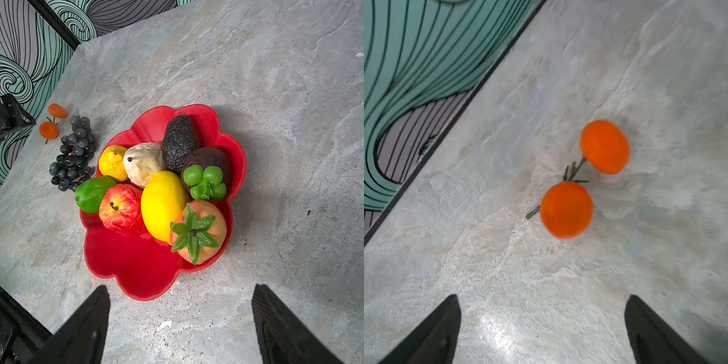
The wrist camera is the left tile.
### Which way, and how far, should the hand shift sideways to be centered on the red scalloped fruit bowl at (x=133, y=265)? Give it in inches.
left: 2.4 inches

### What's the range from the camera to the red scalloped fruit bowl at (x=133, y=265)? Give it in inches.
10.7 inches

